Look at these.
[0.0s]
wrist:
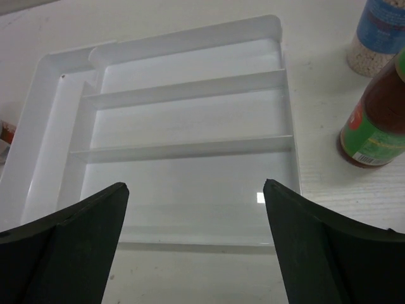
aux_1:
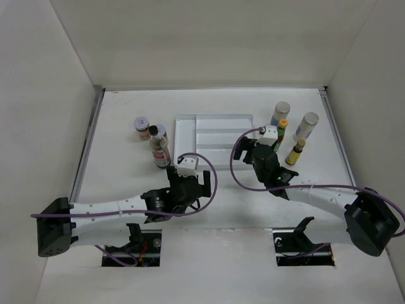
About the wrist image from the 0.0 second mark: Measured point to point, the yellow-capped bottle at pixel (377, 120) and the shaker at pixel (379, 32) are 10.8 cm apart.
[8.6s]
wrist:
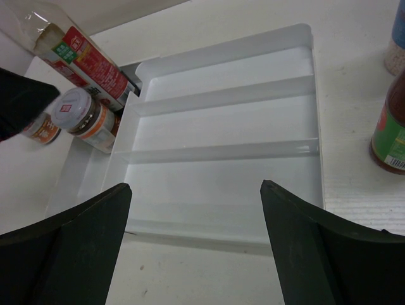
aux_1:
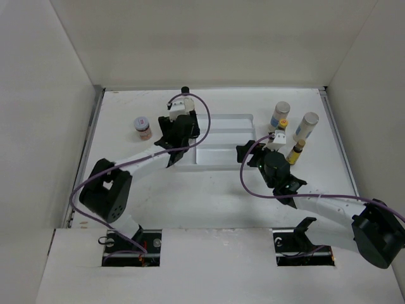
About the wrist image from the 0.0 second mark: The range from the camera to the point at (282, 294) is 22.8 cm.
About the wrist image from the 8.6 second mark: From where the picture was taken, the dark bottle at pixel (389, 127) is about 18.8 cm away.
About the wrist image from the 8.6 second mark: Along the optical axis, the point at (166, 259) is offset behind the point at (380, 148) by 7.3 cm.
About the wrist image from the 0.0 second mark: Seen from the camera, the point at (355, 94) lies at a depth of 27.5 cm.
